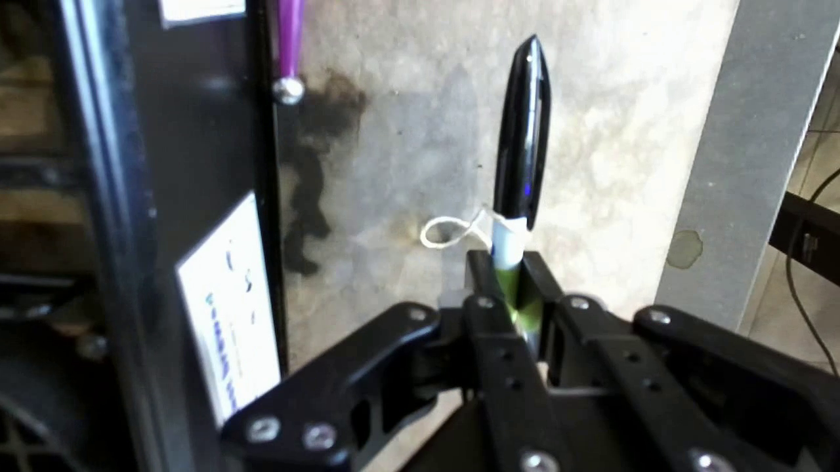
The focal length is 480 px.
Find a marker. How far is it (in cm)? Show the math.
Location: (523, 135)
Endpoints: (495, 186), (540, 188)
Size in pixels = √((540 − 495)² + (188 − 186)²) = 45 px
Real size ≈ 1.5 cm
Depth = focal length × real size / size in pixels = 480 × 1.5 / 45 = 16.0 cm
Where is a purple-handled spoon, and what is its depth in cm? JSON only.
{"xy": [287, 89], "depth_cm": 17.7}
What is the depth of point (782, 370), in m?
0.101
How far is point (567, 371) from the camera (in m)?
0.121
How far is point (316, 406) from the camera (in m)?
0.089
